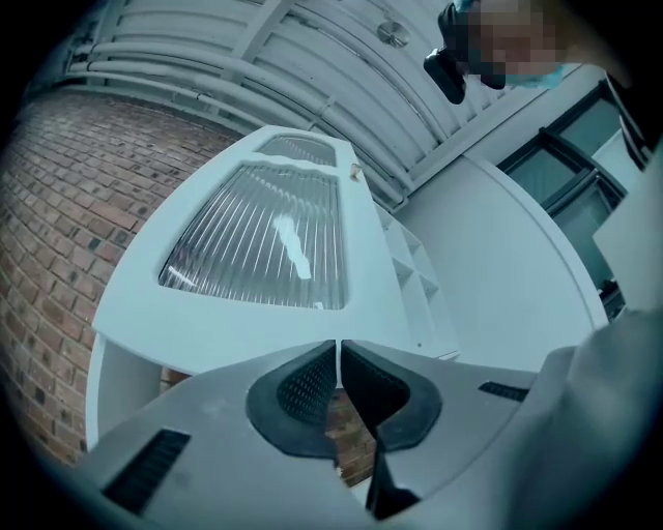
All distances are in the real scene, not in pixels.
> I'm wondering how far the spot at pixel <437, 292> is from the spot at pixel <392, 239>. No need to be exact.
367 mm
> What distance separates the spot at pixel <419, 215> from the camera? No need to be exact.
1361 mm
> Camera-to-spot at pixel <309, 395> range? No need to be exact.
71 mm
> Estimate the real-world distance between the spot at pixel <363, 153> and the spot at pixel <392, 227>. No need to be exact.
706 mm
> Estimate how far from the lens the spot at pixel <437, 292> is. No need to be exact.
715 mm
> Camera-to-spot at pixel <418, 134> range? No need to be exact.
1150 mm
> How far does the camera sit from the spot at pixel <392, 227>? No need to be exact.
756 mm
> Give me the range from the camera to the spot at pixel <392, 239>. No need to be exact.
725 mm
